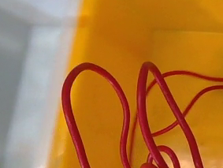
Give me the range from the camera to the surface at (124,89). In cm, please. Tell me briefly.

The depth at the surface at (124,89) is 20.2 cm.

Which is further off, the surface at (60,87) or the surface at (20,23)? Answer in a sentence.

Of the surface at (60,87) and the surface at (20,23), the more distant from the viewpoint is the surface at (20,23).

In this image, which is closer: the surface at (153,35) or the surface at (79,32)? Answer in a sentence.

Looking at the surface at (153,35) and the surface at (79,32), what sits nearer the lens is the surface at (79,32).

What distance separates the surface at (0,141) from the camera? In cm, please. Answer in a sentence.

The surface at (0,141) lies at roughly 27.7 cm from the camera.

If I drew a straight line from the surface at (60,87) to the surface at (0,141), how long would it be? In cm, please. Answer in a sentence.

The actual distance between the surface at (60,87) and the surface at (0,141) is close to 13.7 cm.

